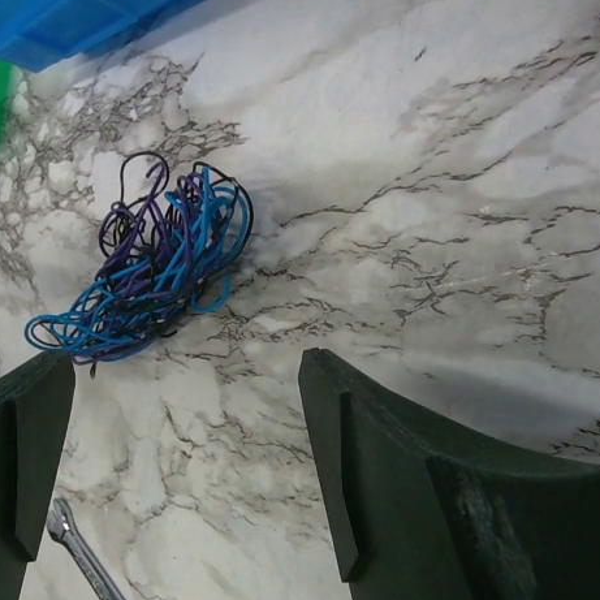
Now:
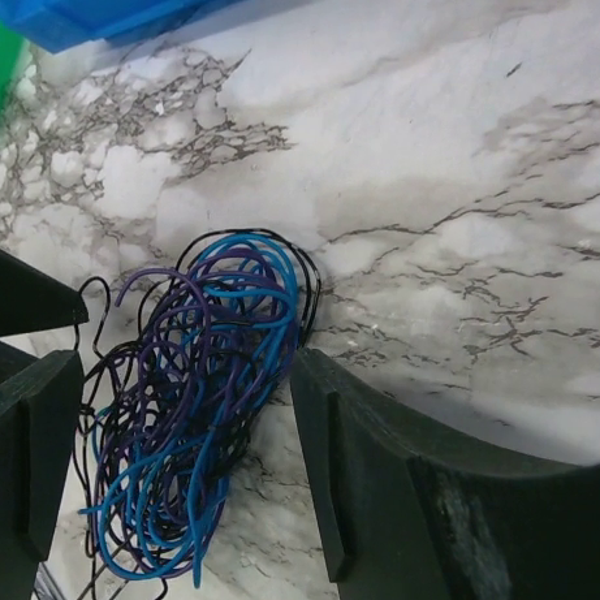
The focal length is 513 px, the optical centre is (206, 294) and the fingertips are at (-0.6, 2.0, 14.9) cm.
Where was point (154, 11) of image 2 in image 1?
[115, 26]
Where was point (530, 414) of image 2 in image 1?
[449, 366]
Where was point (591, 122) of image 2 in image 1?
[485, 99]
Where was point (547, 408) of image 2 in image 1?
[462, 359]
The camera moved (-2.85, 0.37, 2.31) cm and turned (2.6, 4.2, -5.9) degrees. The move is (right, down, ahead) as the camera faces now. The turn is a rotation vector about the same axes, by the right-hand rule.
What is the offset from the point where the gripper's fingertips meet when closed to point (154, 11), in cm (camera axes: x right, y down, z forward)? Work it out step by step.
In image 1: (115, 26)
Lens distortion: small
Corrected for the turn = (115, 26) rotated by (-2.6, -4.2, 5.9) degrees = (105, 42)
Shift in x = 105 - 154 = -49 px
Pixels from centre = 105 - 206 = -101 px
Depth = (focal length * move right - pixels from centre * move ahead) / shift = (513 * (-2.85) - (-101) * 2.31) / (-49) = (-1462.05 - (-233.31)) / (-49) = -1228.74 / (-49) = 25.1 cm
Right of the camera ~ -2.6 cm
Down from the camera ~ -14.0 cm
From the fingertips = (right, down, depth) - fingertips = (-2.6, -14.0, 25.1) - (-0.6, 2.0, 14.9) = (-2.0, -16.0, 10.2) cm
Between the fingers? no
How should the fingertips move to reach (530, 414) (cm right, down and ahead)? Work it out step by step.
In image 1: (449, 366)
Lens distortion: small
Corrected for the turn = (449, 366) rotated by (-2.6, -4.2, 5.9) degrees = (397, 410)
Shift in x = 397 - 530 = -133 px
Pixels from centre = 397 - 206 = 191 px
Depth = (focal length * move right - pixels from centre * move ahead) / shift = (513 * (-2.85) - 191 * 2.31) / (-133) = (-1462.05 - 441.21) / (-133) = -1903.26 / (-133) = 14.3 cm
Right of the camera ~ 9.2 cm
Down from the camera ~ 3.4 cm
From the fingertips = (right, down, depth) - fingertips = (9.2, 3.4, 14.3) - (-0.6, 2.0, 14.9) = (9.8, 1.4, -0.6) cm
Between the fingers? no
